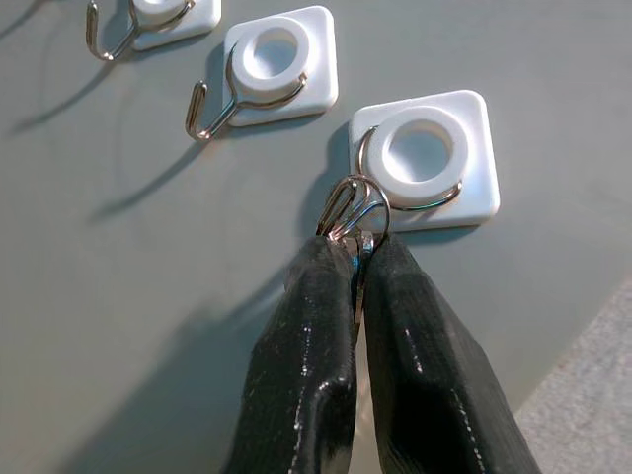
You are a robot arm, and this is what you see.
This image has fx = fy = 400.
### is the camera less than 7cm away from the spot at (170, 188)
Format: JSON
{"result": false}

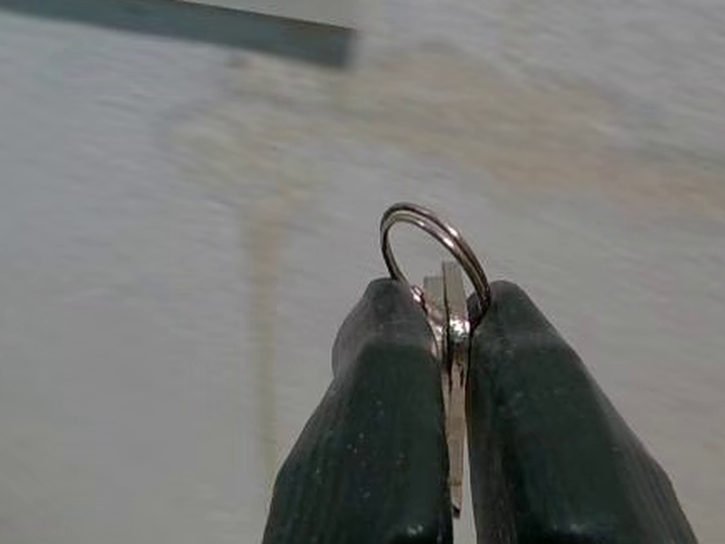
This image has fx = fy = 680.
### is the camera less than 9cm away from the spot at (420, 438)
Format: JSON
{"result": true}

